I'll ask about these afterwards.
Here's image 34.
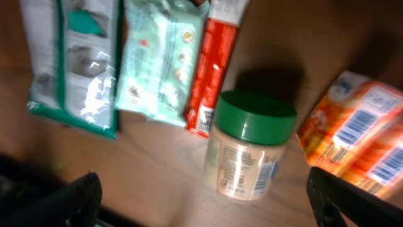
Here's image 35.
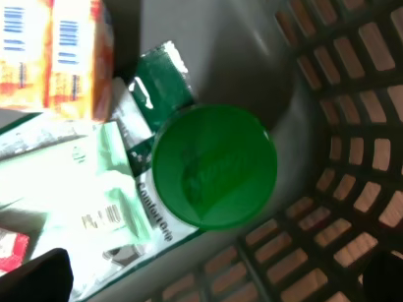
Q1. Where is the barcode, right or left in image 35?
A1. Left

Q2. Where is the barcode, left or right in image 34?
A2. Right

